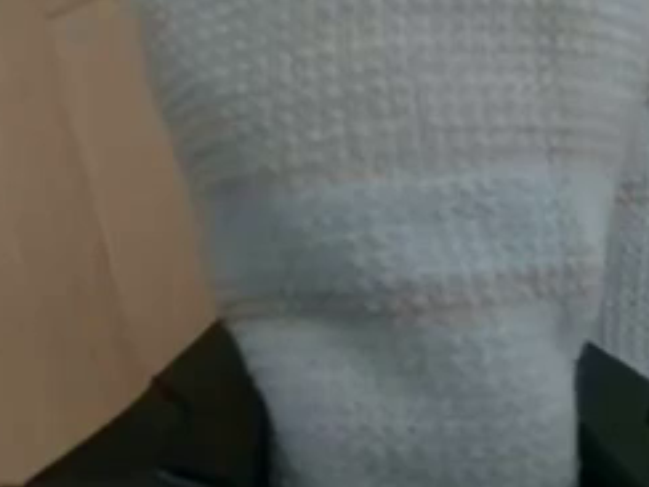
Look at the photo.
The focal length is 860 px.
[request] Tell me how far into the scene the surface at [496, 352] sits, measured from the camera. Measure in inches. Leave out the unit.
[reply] 3
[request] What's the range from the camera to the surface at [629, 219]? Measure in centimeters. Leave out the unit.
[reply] 10
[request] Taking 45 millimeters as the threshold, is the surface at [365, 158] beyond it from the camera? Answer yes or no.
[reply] yes
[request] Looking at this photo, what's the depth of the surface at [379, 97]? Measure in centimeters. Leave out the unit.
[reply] 7
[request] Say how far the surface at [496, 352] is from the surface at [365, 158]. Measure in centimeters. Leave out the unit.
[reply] 2
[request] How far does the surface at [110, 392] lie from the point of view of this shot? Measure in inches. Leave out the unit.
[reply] 5
